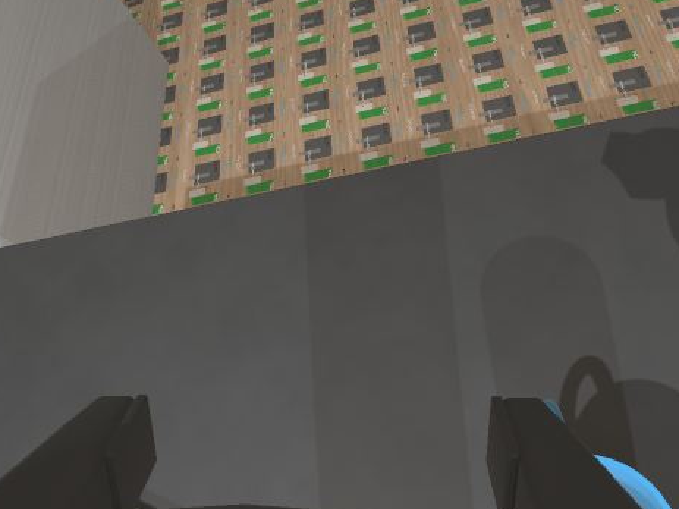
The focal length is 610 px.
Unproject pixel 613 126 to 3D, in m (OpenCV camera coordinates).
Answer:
(0.223, -0.104, 0.484)

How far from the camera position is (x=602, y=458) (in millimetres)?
306

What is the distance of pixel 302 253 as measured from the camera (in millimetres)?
520

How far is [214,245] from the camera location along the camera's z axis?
1.803ft

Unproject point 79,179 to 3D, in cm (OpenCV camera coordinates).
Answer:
(-54.9, -16.0, 131.9)

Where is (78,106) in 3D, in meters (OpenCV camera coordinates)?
(-0.572, -0.326, 1.353)

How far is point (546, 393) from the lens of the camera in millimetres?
419

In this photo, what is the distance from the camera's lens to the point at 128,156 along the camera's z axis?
1.515 meters

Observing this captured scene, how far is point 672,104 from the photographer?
1295 millimetres

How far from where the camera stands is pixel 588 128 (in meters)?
0.490

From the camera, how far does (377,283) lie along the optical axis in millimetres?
489

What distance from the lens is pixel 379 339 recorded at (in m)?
0.470
